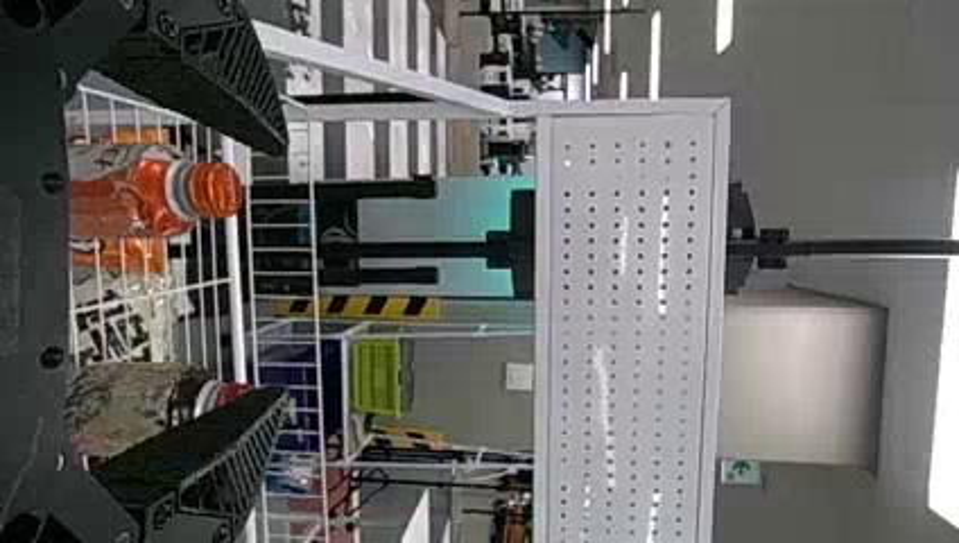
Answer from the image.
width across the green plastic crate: 21 centimetres
